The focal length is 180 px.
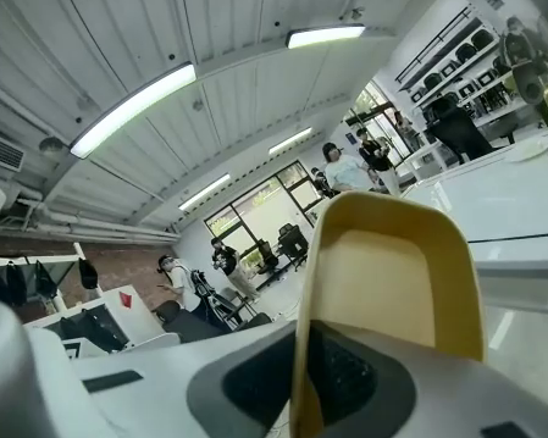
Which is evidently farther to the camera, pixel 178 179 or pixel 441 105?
pixel 178 179

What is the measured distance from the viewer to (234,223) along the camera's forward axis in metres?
5.145

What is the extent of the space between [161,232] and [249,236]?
2.210 meters

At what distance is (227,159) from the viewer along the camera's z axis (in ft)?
11.693

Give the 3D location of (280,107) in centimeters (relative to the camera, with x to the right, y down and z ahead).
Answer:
(6.4, -216.4, 331.7)

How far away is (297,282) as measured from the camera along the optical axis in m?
3.546

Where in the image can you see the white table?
[529,212]

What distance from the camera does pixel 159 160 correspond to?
2.618 m

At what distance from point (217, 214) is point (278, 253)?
2019 mm

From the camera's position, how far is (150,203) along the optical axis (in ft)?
10.831

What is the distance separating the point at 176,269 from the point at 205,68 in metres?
2.434

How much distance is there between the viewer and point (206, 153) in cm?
328.6

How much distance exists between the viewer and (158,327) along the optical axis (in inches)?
66.62

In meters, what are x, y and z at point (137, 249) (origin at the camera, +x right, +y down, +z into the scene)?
(-2.832, 0.588, 3.428)

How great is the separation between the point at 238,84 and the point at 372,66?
3.110 metres

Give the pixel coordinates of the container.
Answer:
[397, 272]

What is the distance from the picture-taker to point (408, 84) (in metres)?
2.380

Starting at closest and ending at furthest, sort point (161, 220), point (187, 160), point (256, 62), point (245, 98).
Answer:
point (256, 62), point (245, 98), point (187, 160), point (161, 220)

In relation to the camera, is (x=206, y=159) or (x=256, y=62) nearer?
(x=256, y=62)
